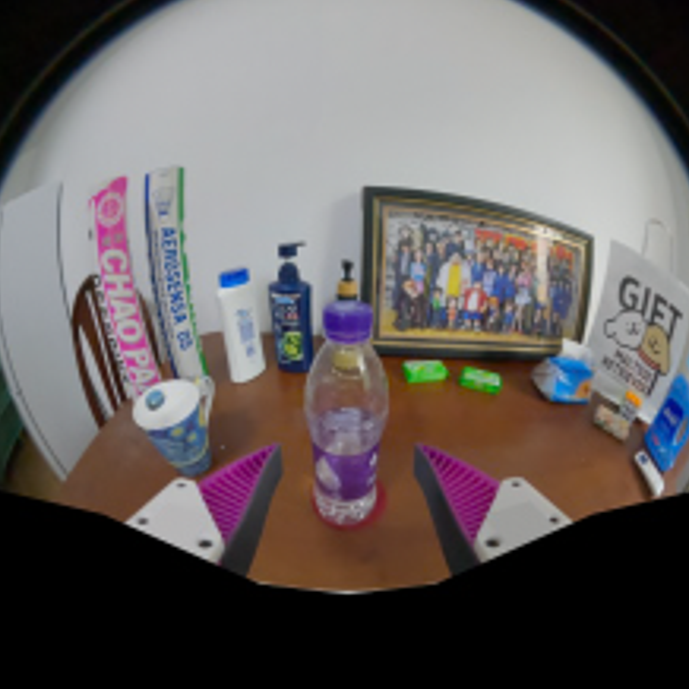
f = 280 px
The depth of the dark blue pump bottle at (292, 308) minus the depth of the wooden table at (469, 434) comes out to 0.083 metres.
The depth of the surface at (254, 203) minus the depth of the white bottle at (241, 323) comes out to 0.090 metres.
The depth of the surface at (504, 371) minus the depth of the surface at (428, 545) comes out to 0.305 metres.
The depth of the surface at (529, 292) minus the depth of the surface at (175, 213) comes out to 0.216 metres.
The white bottle at (241, 323) and the surface at (314, 112) are 0.490 metres apart.
